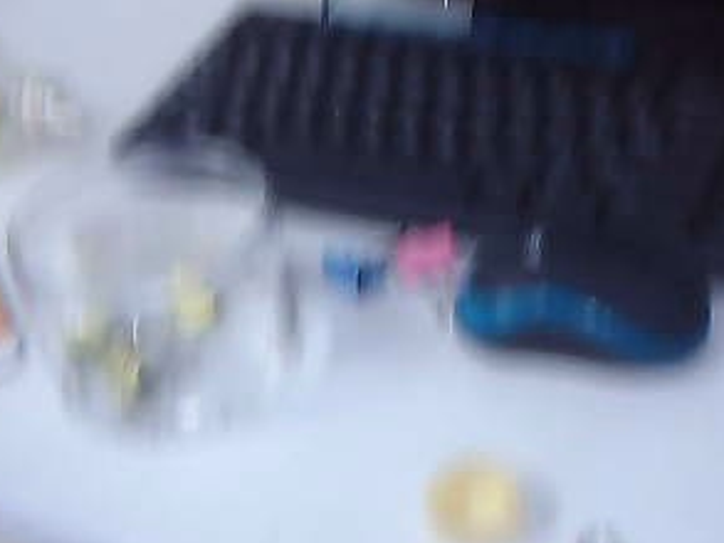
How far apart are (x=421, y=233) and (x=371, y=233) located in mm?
27

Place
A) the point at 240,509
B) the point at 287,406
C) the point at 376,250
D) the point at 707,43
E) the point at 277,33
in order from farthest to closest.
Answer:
1. the point at 277,33
2. the point at 707,43
3. the point at 376,250
4. the point at 287,406
5. the point at 240,509

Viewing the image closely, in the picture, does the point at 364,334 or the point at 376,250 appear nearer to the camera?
the point at 364,334

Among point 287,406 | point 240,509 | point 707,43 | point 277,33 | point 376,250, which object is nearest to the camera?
point 240,509

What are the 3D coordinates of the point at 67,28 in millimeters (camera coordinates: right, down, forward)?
(-184, -151, 738)

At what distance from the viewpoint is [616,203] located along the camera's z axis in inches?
18.40

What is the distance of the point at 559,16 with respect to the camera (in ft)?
1.973

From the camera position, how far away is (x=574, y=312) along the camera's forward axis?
0.405m

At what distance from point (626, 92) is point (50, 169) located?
0.291m

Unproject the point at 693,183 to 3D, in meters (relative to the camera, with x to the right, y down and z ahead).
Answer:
(0.138, -0.036, 0.469)

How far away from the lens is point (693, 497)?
0.363 meters

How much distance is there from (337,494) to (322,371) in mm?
67

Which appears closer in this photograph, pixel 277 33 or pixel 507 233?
pixel 507 233

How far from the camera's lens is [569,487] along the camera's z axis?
37.3 cm

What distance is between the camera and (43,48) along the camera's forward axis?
28.24 inches

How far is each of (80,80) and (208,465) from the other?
13.43 inches

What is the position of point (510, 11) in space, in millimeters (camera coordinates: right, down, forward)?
(79, -137, 610)

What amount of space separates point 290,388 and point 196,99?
8.10 inches

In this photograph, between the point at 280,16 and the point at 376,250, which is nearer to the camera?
the point at 376,250

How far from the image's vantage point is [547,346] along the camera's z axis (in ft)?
1.363

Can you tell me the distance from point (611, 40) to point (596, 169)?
0.103m

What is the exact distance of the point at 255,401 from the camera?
42.7cm

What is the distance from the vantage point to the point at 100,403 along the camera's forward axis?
0.423 metres
